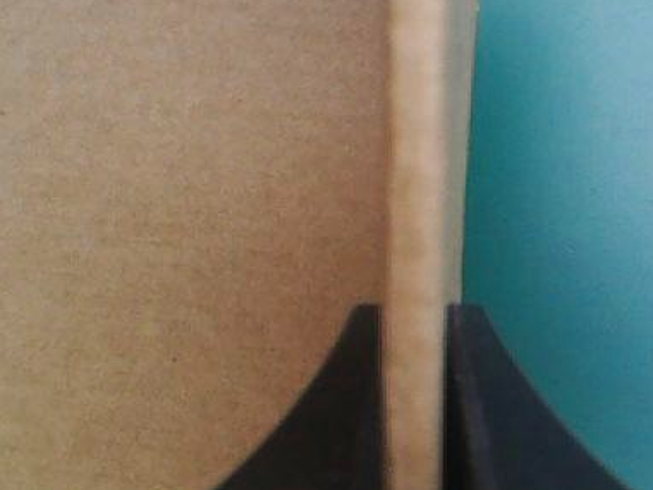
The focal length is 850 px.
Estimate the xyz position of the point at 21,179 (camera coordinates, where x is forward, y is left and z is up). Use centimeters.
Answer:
(17.2, 5.9, 1.3)

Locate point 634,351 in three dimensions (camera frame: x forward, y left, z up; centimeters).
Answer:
(22.7, -8.3, -2.9)

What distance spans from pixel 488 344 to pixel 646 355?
0.451 ft

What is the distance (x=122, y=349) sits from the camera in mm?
178

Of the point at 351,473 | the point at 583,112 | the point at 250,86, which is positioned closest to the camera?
the point at 351,473

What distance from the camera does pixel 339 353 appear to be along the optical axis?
104 millimetres

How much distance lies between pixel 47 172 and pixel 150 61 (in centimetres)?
3.0

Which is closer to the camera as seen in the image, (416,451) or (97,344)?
(416,451)

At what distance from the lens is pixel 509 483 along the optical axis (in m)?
0.078

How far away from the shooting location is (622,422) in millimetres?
228

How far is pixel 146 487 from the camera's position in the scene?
0.187 meters

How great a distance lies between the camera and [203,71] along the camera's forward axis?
16.0 centimetres

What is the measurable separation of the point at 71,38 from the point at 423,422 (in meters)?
0.111

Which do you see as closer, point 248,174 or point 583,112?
point 248,174

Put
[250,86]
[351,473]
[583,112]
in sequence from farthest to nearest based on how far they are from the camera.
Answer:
[583,112] > [250,86] > [351,473]

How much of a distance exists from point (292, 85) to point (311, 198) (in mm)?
22

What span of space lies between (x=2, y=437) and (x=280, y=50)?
0.324ft

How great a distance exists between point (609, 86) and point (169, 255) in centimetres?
13.0

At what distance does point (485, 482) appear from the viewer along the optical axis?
0.257 feet

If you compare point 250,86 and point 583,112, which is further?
point 583,112

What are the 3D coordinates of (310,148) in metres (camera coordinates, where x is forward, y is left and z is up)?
(0.160, 0.003, 0.018)

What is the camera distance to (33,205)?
17.3 centimetres

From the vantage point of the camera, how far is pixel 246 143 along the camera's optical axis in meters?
0.162
